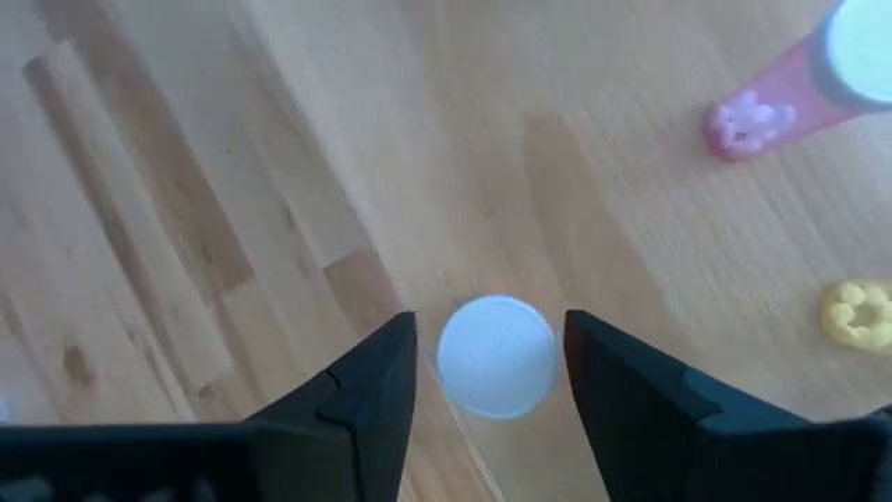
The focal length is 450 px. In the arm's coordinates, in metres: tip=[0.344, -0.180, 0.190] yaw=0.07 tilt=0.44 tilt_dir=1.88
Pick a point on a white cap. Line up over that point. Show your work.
White cap: at (496, 354)
Spot straight below the gripper: (499, 328)
Gap right in the picture ~ 0.000 m
Gap up in the picture ~ -0.004 m
Picture right, in the arm's axes = (cos(yaw), sin(yaw)) = (cos(0.07), sin(0.07)) = (0.998, 0.070)
Picture up, in the arm's axes = (-sin(yaw), cos(yaw)) = (-0.070, 0.998)
Move = gap right * picture right + gap up * picture up = 0.000 * (0.998, 0.070) + (-0.004) * (-0.070, 0.998) = (0.000, -0.004) m
New position = tip + move = (0.344, -0.180) + (0.000, -0.004) = (0.344, -0.184) m
Distance to move = sqrt(0.000**2 + (-0.004)**2) = 0.004 m
Lined up before the move (within 0.02 m)? 0.004 < 0.02, so yes
